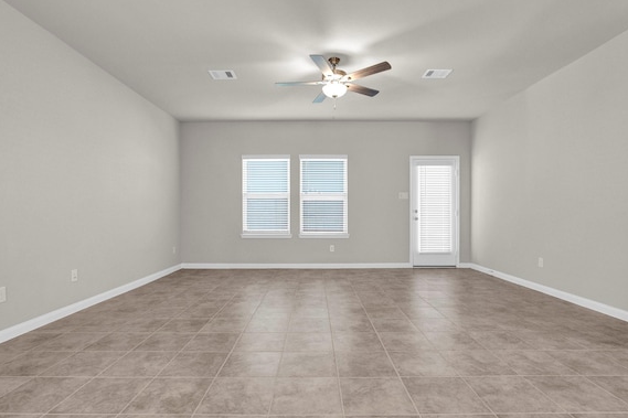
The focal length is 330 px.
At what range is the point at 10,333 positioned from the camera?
274cm

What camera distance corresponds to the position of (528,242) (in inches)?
185

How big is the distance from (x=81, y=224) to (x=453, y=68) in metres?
4.63

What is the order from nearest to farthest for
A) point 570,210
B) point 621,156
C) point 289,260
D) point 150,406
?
point 150,406 → point 621,156 → point 570,210 → point 289,260

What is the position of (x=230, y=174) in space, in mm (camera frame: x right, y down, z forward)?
(-1591, -647, 6349)

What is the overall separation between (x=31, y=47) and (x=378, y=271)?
5370 millimetres

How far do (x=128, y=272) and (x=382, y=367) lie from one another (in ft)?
12.6

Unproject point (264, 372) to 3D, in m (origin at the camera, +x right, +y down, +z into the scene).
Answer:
(-0.32, 1.06, 2.15)

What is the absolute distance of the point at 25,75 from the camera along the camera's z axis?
9.73ft

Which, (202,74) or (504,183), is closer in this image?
(202,74)

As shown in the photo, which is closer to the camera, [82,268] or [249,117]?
[82,268]

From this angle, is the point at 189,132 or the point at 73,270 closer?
the point at 73,270

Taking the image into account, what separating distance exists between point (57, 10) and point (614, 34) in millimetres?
5147

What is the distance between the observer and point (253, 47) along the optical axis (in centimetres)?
352

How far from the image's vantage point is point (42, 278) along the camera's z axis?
310 cm

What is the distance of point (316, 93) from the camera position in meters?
4.82

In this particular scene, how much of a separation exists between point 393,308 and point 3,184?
3.74 meters

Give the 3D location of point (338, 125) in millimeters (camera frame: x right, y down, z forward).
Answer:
(461, -1594, 6383)

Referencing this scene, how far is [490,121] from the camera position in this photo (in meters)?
5.71

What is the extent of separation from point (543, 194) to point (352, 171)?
10.0ft

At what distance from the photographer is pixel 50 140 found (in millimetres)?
3218

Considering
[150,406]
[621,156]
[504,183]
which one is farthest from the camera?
[504,183]

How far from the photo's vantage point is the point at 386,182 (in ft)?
20.9
